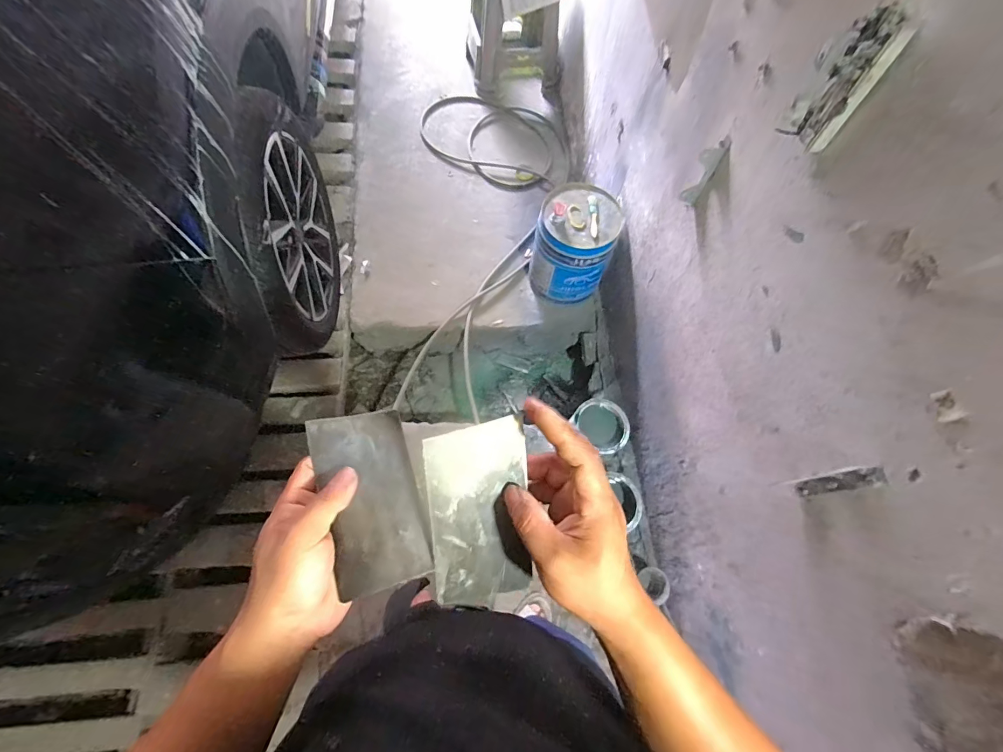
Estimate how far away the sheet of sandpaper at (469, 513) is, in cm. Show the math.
Edges: (471, 425), (488, 607)
Actual span: about 13.6 cm
Span in pixels = sqrt((488 - 471)^2 + (607 - 425)^2) = 183 px
Focal length: about 420 px
Depth = focal length * actual span / span in pixels = 420 * 13.6 / 183 = 31.2 cm
